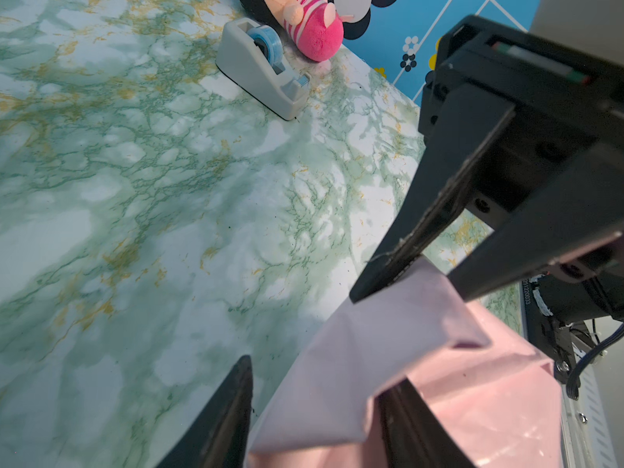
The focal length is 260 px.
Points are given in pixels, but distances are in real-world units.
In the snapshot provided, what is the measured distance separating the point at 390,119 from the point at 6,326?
1.586 feet

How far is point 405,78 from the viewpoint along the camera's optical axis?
53.6 cm

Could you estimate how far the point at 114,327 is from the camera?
0.176 meters

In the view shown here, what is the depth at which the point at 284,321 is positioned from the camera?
22.3cm

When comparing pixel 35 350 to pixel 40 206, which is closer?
pixel 35 350

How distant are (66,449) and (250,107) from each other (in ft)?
1.004

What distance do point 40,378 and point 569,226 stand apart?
0.246 m

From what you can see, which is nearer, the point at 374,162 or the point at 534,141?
the point at 534,141

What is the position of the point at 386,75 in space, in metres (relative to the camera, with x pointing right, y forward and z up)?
(0.160, 0.545, 0.320)

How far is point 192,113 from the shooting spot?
0.899ft

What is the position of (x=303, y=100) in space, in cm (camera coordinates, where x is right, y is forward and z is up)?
(-1.1, 33.2, 16.3)

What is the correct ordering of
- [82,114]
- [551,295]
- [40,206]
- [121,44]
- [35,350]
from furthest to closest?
[551,295] > [121,44] > [82,114] > [40,206] > [35,350]

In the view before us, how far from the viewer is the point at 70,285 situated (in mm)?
175

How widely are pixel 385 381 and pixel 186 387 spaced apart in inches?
6.13

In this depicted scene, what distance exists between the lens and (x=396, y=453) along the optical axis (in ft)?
0.258

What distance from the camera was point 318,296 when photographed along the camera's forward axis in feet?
0.805

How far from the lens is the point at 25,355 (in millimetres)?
155

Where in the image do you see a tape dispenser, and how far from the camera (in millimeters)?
[259,69], 297 millimeters
